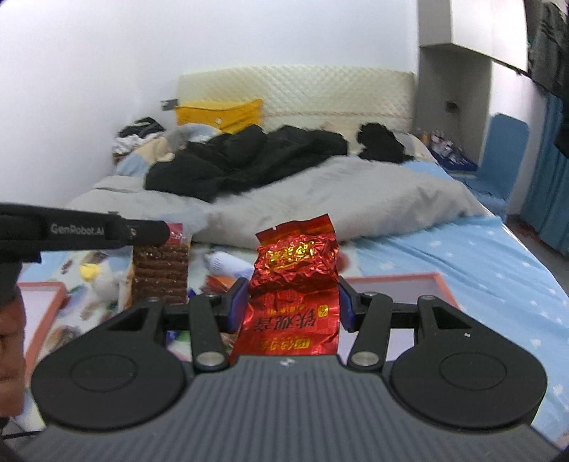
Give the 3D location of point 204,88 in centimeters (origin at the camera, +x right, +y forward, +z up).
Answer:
(-63.8, 175.9, 99.8)

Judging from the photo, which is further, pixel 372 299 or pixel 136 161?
pixel 136 161

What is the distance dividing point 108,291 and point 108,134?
166.8 centimetres

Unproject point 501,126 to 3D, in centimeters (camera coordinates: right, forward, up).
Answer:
(139.8, 123.5, 61.4)

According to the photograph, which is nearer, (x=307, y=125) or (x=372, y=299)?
(x=372, y=299)

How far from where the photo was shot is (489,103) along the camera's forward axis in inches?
50.94

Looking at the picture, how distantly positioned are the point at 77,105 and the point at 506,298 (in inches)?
87.48

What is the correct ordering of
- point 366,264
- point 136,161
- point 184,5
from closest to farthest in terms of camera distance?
point 366,264, point 136,161, point 184,5

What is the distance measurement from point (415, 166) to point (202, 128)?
4.074 ft

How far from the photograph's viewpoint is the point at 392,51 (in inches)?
63.67

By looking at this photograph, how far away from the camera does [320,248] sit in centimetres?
13.7

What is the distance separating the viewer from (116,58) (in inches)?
56.34

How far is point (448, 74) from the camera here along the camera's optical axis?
1579 mm

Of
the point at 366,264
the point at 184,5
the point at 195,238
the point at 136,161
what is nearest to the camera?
the point at 366,264

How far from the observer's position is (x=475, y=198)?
0.805m

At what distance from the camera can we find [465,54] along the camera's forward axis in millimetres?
1252

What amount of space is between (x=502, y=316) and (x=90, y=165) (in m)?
2.166

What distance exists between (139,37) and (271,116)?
56.10 inches

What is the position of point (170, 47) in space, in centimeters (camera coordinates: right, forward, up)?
(-96.1, 165.1, 140.7)

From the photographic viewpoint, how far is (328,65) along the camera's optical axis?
1704mm

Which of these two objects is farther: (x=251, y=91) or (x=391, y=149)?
(x=251, y=91)

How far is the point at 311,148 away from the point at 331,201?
11.45 inches

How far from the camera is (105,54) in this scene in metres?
1.292
